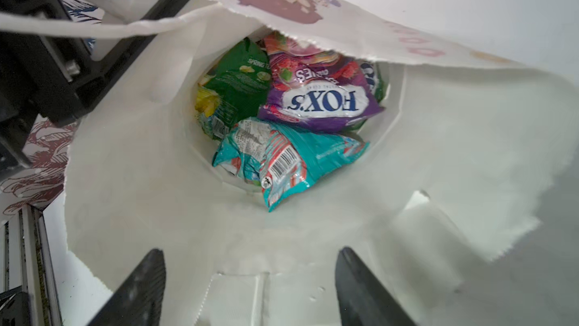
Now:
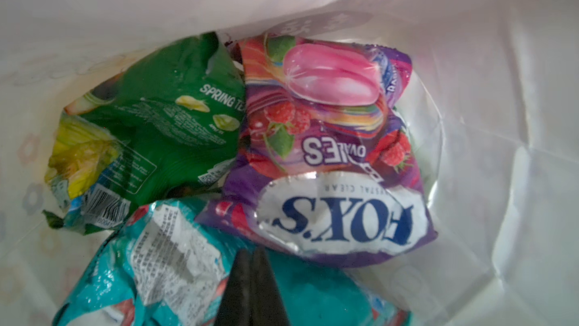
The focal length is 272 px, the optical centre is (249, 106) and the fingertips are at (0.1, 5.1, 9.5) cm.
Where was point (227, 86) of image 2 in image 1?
[259, 57]
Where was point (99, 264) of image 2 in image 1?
[220, 141]
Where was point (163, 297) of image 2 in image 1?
[251, 153]
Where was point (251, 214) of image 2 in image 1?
[278, 108]
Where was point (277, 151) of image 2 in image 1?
[285, 79]
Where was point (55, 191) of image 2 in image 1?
[199, 119]
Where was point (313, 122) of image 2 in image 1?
[299, 63]
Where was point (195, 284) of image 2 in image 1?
[263, 145]
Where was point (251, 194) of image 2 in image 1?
[277, 100]
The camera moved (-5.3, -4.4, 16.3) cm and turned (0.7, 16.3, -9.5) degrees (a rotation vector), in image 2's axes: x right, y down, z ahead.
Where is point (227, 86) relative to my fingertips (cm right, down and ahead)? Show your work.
Match in image 1: (259, 57)
Lens distortion: small
Without the rotation = (259, 57) rotated by (-0.7, -16.3, 9.5) degrees = (189, 55)
Disparity in x = 189 − 227 = -38 px
Pixels from centre = 189 − 249 = -60 px
Depth = (focal length × move right − pixels from centre × move ahead) ÷ disparity = (272 × (-5.3) − (-60) × 16.3) ÷ (-38) = (-1441.6 − (-978)) ÷ (-38) = -463.6 ÷ (-38) = 12.2 cm
Right of the camera = (x − centre x) × depth ÷ focal length = (227 − 249) × 12.2 ÷ 272 = -1.0 cm
Down from the camera = (y − centre y) × depth ÷ focal length = (86 − 106) × 12.2 ÷ 272 = -0.9 cm
From the fingertips = (right, down, depth) − fingertips = (-1.0, -0.9, 12.2) − (0.1, 5.1, 9.5) = (-1.1, -6.0, 2.7) cm
Is that point where the fingertips would close? no
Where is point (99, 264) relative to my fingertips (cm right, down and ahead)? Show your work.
Match in image 1: (220, 141)
Lens distortion: small
Without the rotation = (220, 141) rotated by (-0.7, -16.3, 9.5) degrees = (131, 135)
Disparity in y = 135 − 264 = -129 px
Pixels from centre = 135 − 106 = 29 px
Depth = (focal length × move down − pixels from centre × move ahead) ÷ disparity = (272 × (-4.4) − 29 × 16.3) ÷ (-129) = (-1196.8 − 472.7) ÷ (-129) = -1669.5 ÷ (-129) = 12.9 cm
Right of the camera ≈ -7.2 cm
Down from the camera ≈ 7.0 cm
From the fingertips = (right, down, depth) − fingertips = (-7.2, 7.0, 12.9) − (0.1, 5.1, 9.5) = (-7.3, 1.9, 3.4) cm
Is that point where the fingertips would close? no
